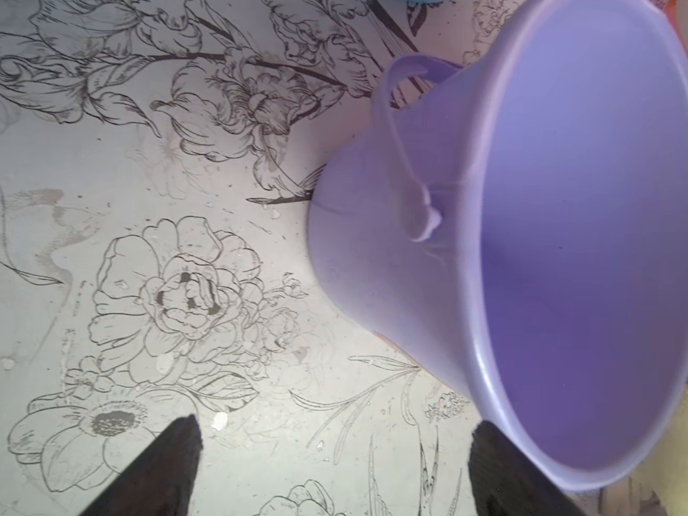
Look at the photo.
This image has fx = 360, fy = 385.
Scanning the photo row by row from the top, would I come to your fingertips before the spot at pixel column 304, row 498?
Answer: Yes.
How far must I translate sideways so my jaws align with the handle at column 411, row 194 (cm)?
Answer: Roughly 2.5 cm to the right.
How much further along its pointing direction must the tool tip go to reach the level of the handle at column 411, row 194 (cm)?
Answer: Looks like 4.9 cm.
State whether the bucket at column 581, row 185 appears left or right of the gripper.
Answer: It's right for the bucket at column 581, row 185.
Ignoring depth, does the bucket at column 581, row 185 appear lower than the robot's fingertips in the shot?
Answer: No.
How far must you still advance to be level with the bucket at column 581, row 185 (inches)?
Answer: 6.5 in ahead.
